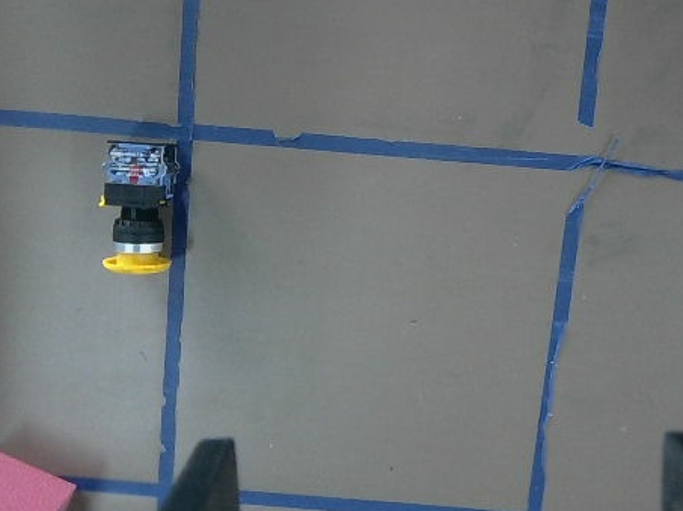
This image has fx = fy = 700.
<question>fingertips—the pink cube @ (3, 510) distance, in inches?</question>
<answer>Approximately 14.5 in.</answer>
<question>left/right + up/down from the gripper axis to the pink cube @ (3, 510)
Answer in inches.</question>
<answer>9.6 in left, then 5.9 in down.</answer>
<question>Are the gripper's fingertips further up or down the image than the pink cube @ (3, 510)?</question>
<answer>Up.</answer>
